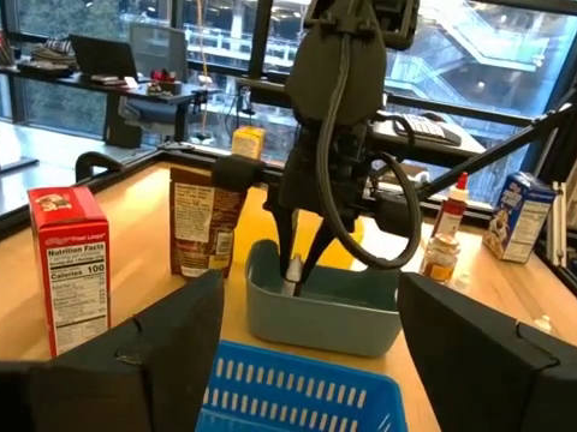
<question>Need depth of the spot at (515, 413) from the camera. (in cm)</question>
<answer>6.3 centimetres.</answer>
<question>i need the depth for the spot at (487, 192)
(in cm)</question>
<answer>233.7 centimetres.</answer>
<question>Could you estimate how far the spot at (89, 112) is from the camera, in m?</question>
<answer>3.333 metres.</answer>
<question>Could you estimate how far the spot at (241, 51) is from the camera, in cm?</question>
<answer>316.5 centimetres.</answer>
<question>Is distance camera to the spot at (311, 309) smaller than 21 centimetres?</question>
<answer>No.</answer>
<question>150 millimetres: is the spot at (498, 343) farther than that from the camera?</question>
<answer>No.</answer>
